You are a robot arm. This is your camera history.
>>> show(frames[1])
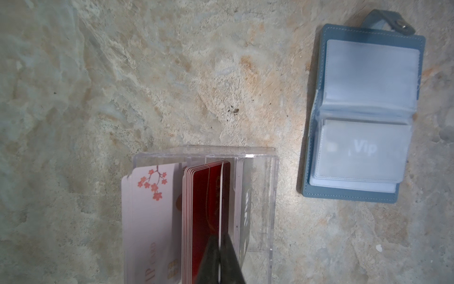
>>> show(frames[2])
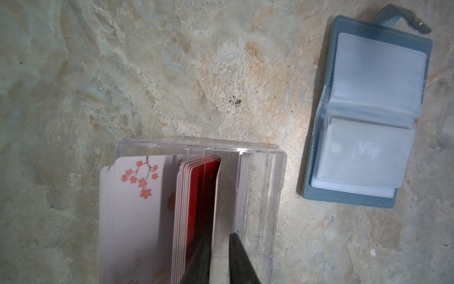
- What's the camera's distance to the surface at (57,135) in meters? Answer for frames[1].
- 0.158 meters
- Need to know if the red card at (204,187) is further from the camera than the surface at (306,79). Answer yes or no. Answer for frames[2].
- No
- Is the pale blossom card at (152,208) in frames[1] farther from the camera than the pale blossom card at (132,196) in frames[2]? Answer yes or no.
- Yes
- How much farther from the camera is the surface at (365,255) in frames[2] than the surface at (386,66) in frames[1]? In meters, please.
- 0.024 meters
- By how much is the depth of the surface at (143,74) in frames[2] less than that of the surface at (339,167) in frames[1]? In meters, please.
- 0.022 meters
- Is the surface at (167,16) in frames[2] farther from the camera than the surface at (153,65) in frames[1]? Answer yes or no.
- No
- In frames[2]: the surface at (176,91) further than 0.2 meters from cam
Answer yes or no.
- No
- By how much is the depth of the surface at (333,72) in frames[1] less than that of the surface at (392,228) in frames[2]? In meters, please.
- 0.025 meters
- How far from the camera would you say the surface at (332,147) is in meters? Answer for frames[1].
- 0.155 meters
